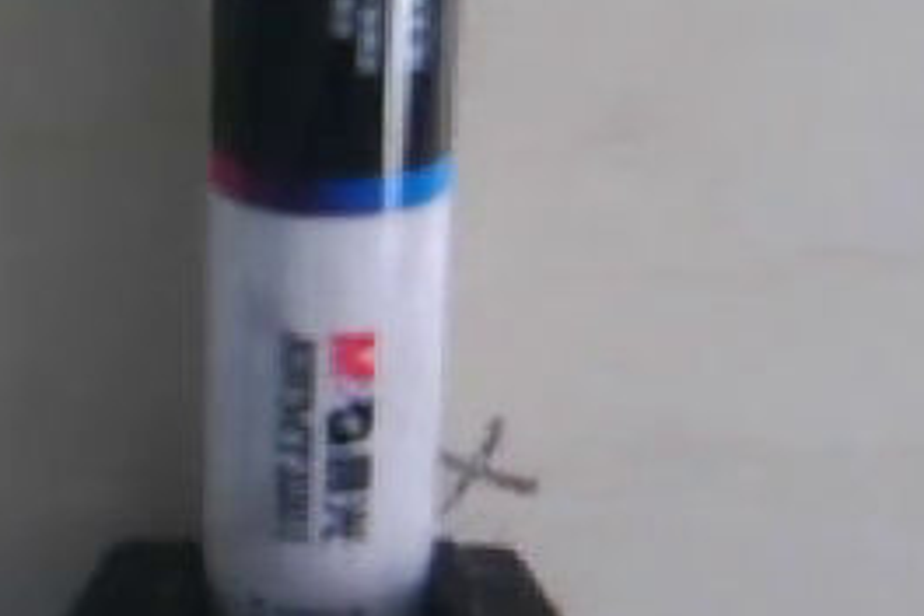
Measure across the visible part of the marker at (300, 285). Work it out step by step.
Real size ≈ 1.4 cm
Endpoints: (206, 283), (444, 290)
Size in the image = √((444 − 206)² + (290 − 283)²) = 238 px
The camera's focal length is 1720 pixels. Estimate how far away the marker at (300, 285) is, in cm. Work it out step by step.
Distance from the camera = focal length × real size / size in the image = 1720 × 1.4 / 238 = 10.1 cm
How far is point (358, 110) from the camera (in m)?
0.098
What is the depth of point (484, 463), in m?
0.126
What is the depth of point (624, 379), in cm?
12.5
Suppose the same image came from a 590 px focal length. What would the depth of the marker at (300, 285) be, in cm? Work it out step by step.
Distance from the camera = focal length × real size / size in the image = 590 × 1.4 / 238 = 3.5 cm
